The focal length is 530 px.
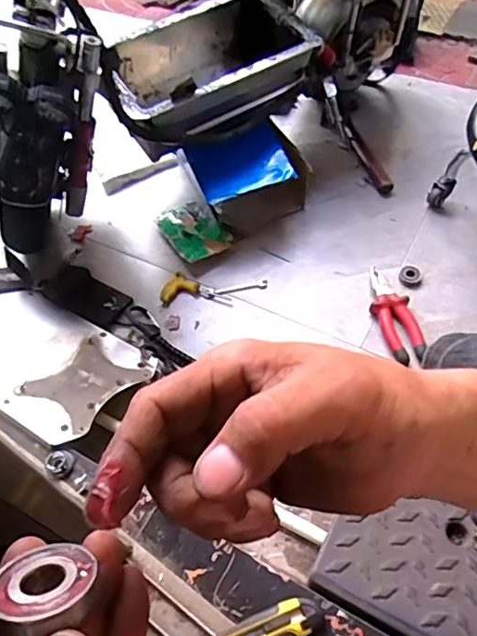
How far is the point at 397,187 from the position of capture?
3.620 ft

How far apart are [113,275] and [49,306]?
14.1 cm

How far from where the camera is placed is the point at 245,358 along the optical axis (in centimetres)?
23.0

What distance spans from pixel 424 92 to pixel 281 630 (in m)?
1.22

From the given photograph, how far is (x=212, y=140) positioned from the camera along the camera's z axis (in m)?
0.97

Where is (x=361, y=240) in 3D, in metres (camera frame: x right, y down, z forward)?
(0.239, -0.151, 1.032)

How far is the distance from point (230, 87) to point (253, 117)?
6.9 cm

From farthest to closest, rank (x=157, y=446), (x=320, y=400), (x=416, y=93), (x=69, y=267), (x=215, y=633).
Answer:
(x=416, y=93), (x=69, y=267), (x=215, y=633), (x=157, y=446), (x=320, y=400)

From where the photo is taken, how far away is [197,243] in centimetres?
102.7

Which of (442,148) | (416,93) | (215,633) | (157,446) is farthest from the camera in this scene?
(416,93)

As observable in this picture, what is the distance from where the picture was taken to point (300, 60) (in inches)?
39.73

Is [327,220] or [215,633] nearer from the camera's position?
[215,633]

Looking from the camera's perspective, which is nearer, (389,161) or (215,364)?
(215,364)

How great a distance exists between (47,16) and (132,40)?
0.29 m

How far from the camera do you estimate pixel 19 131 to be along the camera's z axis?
2.750ft

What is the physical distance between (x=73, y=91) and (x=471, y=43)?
43.93 inches

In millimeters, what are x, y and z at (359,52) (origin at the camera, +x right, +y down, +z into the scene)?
(248, -544, 1090)

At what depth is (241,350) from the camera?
0.763ft

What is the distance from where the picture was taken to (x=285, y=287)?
3.206 feet

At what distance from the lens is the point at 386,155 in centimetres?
118.1

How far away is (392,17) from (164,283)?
29.46 inches

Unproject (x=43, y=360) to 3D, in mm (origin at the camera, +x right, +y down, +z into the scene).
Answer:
(-321, 70, 861)

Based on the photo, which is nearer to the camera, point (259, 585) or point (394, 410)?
point (394, 410)
